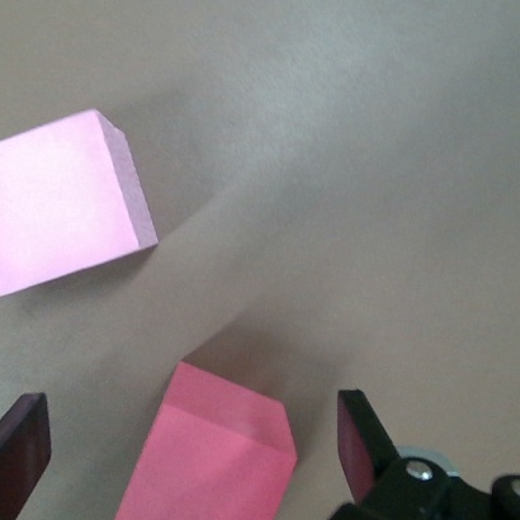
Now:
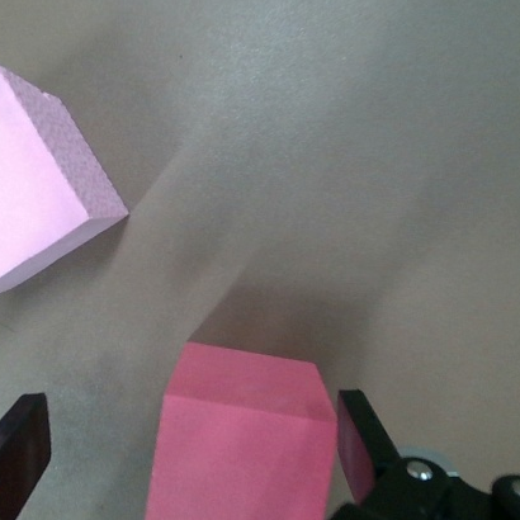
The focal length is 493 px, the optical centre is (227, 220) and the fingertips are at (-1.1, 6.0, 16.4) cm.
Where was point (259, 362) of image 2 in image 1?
[238, 392]
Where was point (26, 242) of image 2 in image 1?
[82, 255]
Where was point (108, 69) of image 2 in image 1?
[169, 120]
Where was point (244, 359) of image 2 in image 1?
[226, 387]
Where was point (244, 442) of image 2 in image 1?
[218, 458]
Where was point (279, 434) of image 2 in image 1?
[247, 457]
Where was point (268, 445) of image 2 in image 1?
[236, 465]
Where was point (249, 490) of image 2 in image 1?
[213, 500]
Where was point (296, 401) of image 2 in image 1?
[264, 430]
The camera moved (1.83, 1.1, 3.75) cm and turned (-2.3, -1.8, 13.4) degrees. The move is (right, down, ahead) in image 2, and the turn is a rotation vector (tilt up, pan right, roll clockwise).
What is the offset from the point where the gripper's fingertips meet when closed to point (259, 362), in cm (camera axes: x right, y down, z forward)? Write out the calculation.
Match in image 1: (238, 392)
Lens distortion: small
Corrected for the turn = (238, 392) rotated by (2.3, 1.8, -13.4) degrees = (290, 362)
Parallax in x = 290 − 259 = 31 px
Pixels from centre = 290 − 227 = 63 px
Depth = (focal length × move right − pixels from centre × move ahead) ÷ parallax = (493 × 1.83 − 63 × 3.75) ÷ 31 = (902.19 − 236.25) ÷ 31 = 665.94 ÷ 31 = 21.5 cm
Right of the camera = (x − centre x) × depth ÷ focal length = (259 − 227) × 21.5 ÷ 493 = 1.4 cm
Down from the camera = (y − centre y) × depth ÷ focal length = (362 − 220) × 21.5 ÷ 493 = 6.2 cm
Offset = (right, down, depth) − fingertips = (1.4, 6.2, 21.5) − (-1.1, 6.0, 16.4) = (2.5, 0.2, 5.1) cm
Is that point where the fingertips would close? no
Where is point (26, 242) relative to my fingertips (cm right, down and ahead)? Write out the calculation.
Match in image 1: (82, 255)
Lens distortion: small
Corrected for the turn = (82, 255) rotated by (2.3, 1.8, -13.4) degrees = (109, 266)
Parallax in x = 109 − 26 = 83 px
Pixels from centre = 109 − 227 = -118 px
Depth = (focal length × move right − pixels from centre × move ahead) ÷ parallax = (493 × 1.83 − (-118) × 3.75) ÷ 83 = (902.19 − (-442.5)) ÷ 83 = 1344.69 ÷ 83 = 16.2 cm
Right of the camera = (x − centre x) × depth ÷ focal length = (26 − 227) × 16.2 ÷ 493 = -6.6 cm
Down from the camera = (y − centre y) × depth ÷ focal length = (242 − 220) × 16.2 ÷ 493 = 0.7 cm
Offset = (right, down, depth) − fingertips = (-6.6, 0.7, 16.2) − (-1.1, 6.0, 16.4) = (-5.5, -5.3, -0.2) cm
Is that point where the fingertips would close? no
